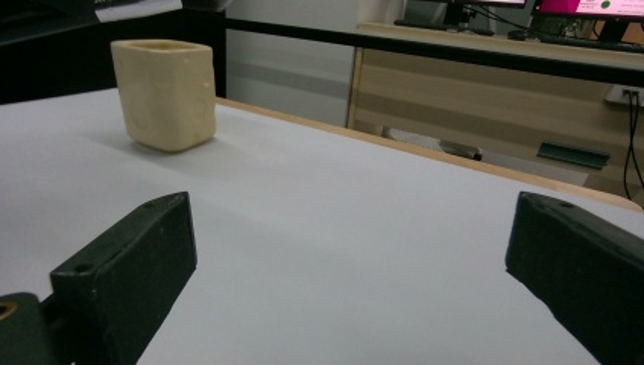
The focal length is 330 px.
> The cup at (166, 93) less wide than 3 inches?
no
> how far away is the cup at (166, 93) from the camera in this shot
The camera is 13.1 inches from the cup at (166, 93).
